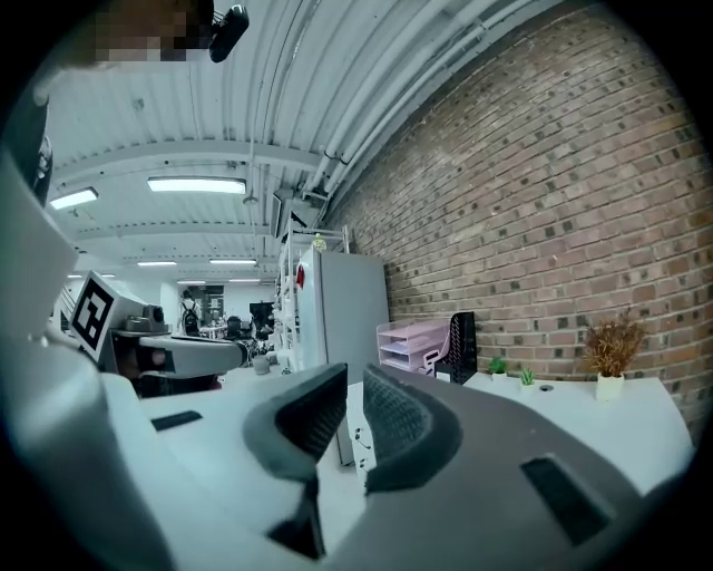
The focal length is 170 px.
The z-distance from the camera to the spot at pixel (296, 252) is 174.9 centimetres.
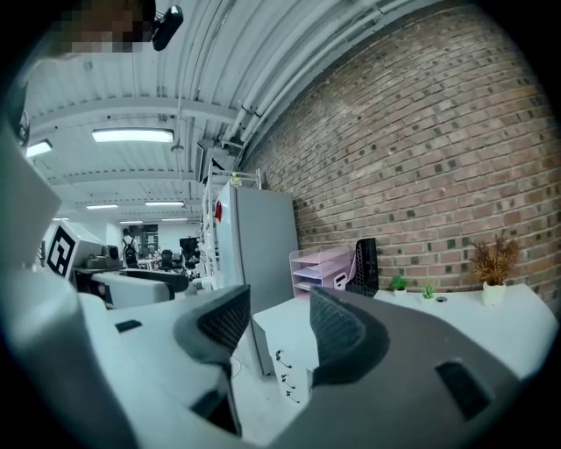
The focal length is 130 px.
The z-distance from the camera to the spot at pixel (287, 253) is 99.1 centimetres.
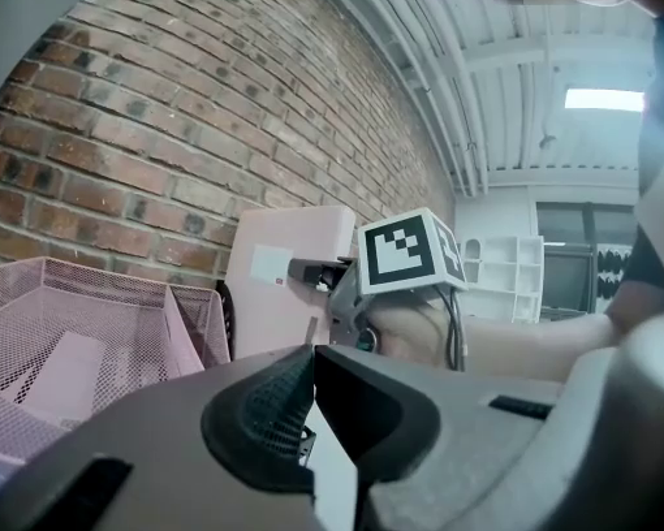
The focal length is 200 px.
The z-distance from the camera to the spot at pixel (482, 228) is 229.0 centimetres.
